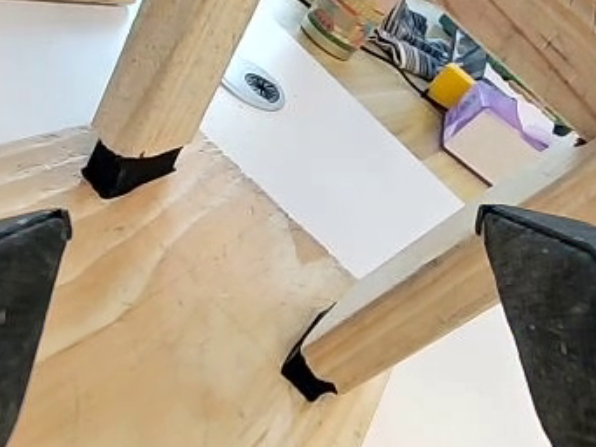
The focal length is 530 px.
Along the camera's viewing axis, the spot at pixel column 422, row 268 is 6.0 inches out.
The direct distance between the spot at pixel column 308, row 322 and the spot at pixel column 505, row 271 works out to 5.1 inches.
Taking depth into account, the spot at pixel column 362, row 390 and the spot at pixel column 422, row 268 are 3.2 inches apart.
The camera's distance to the spot at pixel column 308, row 322 comes out to 8.6 inches.
The estimated depth of the spot at pixel column 357, row 18 from the camera is 21.3 inches.
In camera coordinates, the spot at pixel column 362, row 390 has a depth of 8.4 inches.
Going straight from the spot at pixel column 193, row 107 to the spot at pixel column 357, row 18 covers 15.7 inches.
